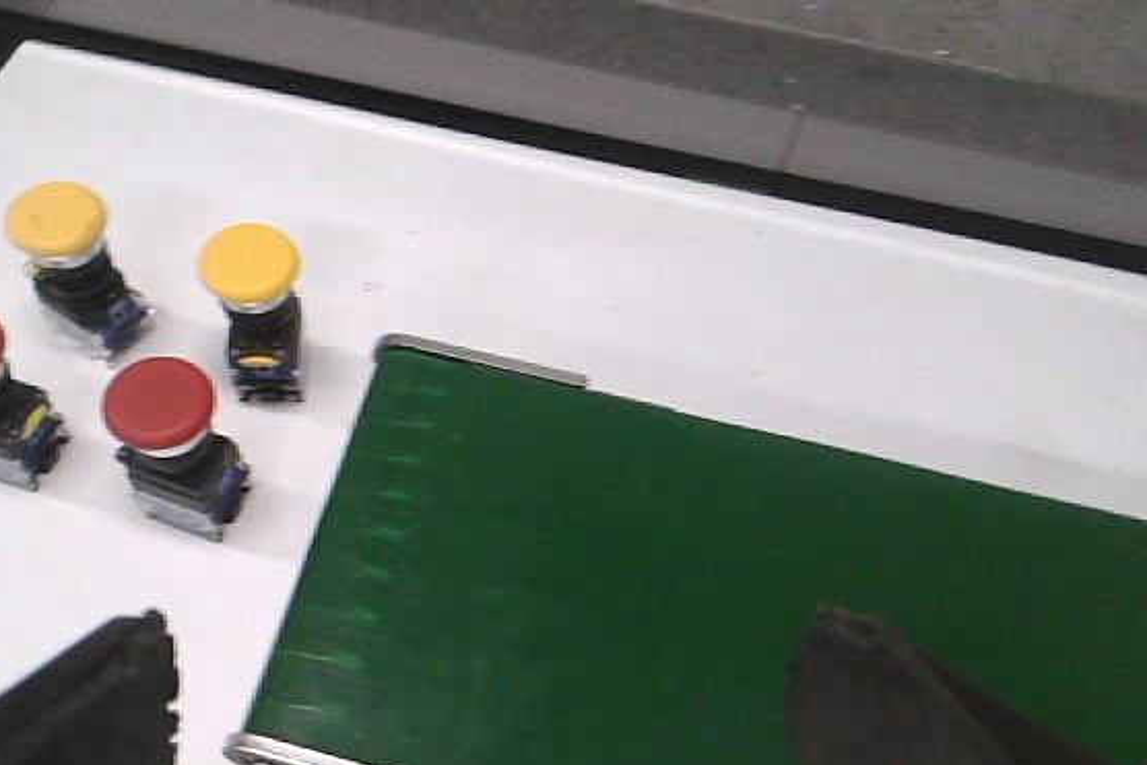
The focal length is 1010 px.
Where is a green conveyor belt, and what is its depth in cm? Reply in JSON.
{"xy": [562, 586], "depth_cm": 32.8}
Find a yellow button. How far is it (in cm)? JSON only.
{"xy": [250, 258], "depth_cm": 38.3}
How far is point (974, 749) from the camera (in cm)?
8.5
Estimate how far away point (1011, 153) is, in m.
0.467
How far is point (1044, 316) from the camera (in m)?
0.490
